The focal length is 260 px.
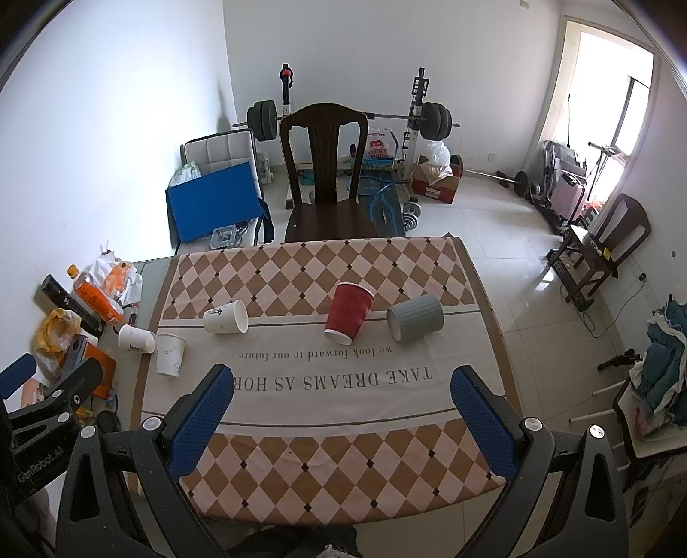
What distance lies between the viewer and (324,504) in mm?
363

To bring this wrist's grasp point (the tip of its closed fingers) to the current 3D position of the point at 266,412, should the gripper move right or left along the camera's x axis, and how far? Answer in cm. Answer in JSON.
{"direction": "left", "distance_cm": 14.9}

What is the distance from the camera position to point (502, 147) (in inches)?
80.37

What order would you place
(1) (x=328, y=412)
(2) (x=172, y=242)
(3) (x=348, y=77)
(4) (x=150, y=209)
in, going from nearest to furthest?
1. (1) (x=328, y=412)
2. (4) (x=150, y=209)
3. (2) (x=172, y=242)
4. (3) (x=348, y=77)

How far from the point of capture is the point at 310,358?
1.763ft

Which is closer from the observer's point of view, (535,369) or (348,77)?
(535,369)

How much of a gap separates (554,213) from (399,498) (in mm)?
2878

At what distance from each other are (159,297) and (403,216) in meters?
1.557

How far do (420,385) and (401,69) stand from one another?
216.2cm

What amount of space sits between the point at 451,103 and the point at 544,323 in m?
1.919

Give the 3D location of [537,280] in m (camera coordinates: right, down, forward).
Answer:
(1.454, -0.080, 1.573)

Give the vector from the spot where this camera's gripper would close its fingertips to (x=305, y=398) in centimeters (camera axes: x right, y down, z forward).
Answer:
(-7.2, 17.4, 35.9)

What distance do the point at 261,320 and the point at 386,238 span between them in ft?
1.357

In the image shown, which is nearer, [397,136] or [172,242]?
[172,242]

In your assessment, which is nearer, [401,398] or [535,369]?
[401,398]

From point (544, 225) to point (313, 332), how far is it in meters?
2.606

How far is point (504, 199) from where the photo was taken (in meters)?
2.176

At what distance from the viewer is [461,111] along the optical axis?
1.778 m

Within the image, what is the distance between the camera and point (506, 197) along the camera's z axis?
220.5 centimetres

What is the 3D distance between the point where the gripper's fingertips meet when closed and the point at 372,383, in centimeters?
41.1

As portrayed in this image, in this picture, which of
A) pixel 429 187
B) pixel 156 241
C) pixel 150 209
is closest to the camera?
pixel 150 209

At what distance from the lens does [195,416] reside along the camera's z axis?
76 millimetres

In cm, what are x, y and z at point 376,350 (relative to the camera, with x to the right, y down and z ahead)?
(7.4, 12.6, 55.0)

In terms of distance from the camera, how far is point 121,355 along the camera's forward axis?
0.510m

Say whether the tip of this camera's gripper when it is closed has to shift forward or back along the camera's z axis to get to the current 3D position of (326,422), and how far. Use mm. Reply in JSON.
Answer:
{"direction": "forward", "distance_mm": 331}

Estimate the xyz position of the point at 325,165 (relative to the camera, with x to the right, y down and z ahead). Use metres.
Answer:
(-0.078, -0.621, 1.198)

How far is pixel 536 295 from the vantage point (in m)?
1.496
